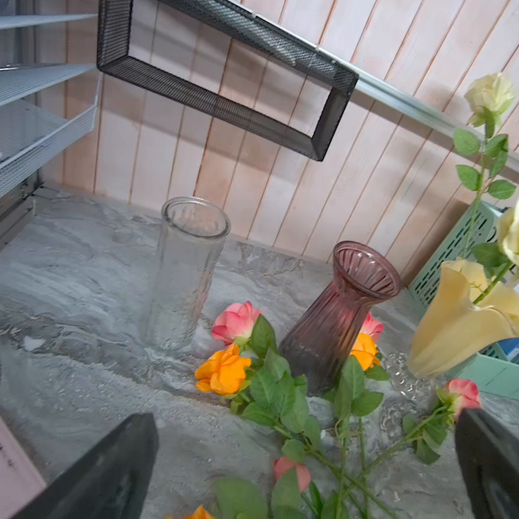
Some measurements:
(1) A vertical partition drawn in the image halfway between the orange rose at (220, 375) and the yellow vase at (461, 325) splits the picture in two. Which part holds the yellow vase at (461, 325): left or right?
Solution: right
(2) Which direction, left or right, in the camera's frame, would you tell someone to slide the orange rose at (220, 375) so it sits level with the gripper side to side?
Solution: right
(3) Is it wrong to say the purple vase at (315, 347) isn't to the left of the yellow vase at (461, 325)?
Solution: yes
